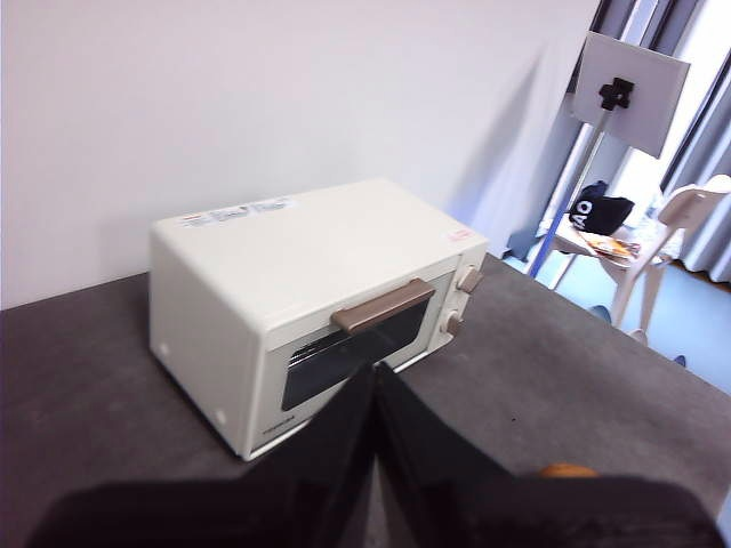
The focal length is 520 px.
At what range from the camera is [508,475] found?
0.256ft

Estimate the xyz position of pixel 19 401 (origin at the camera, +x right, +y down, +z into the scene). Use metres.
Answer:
(-0.386, 0.138, 0.567)

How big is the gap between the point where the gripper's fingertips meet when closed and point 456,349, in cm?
69.5

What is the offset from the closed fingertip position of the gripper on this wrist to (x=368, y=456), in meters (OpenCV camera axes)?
(-0.002, 0.009, -0.013)

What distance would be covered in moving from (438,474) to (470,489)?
23mm

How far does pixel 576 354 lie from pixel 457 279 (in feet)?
1.047

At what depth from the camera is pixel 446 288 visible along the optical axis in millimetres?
662

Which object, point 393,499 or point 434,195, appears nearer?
point 393,499

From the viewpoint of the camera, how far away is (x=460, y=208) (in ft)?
4.715

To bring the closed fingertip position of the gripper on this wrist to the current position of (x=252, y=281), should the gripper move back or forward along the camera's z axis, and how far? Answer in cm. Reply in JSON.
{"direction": "forward", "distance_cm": 36.8}

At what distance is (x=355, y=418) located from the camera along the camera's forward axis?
9.8cm

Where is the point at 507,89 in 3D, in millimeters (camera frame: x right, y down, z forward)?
(324, -451, 1267)

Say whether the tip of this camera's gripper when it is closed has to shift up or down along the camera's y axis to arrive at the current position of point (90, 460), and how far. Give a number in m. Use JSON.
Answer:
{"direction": "down", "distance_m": 0.159}

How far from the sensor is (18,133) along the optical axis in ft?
1.900

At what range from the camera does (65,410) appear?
571mm

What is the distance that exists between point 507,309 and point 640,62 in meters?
0.663

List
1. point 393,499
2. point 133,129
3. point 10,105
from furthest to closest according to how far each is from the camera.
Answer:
point 133,129 → point 10,105 → point 393,499

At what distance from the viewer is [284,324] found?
45.6 centimetres

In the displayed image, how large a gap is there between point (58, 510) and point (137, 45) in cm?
68.0

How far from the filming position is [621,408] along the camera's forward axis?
767mm

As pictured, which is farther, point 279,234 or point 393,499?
point 279,234

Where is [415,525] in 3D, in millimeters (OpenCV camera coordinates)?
(6, 38, 78)

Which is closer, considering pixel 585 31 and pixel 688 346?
pixel 585 31

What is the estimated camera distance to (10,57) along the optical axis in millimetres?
536

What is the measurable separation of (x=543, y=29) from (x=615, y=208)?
999 mm

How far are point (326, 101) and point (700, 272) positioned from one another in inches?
120.73

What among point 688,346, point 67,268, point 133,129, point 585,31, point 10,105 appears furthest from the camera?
point 688,346
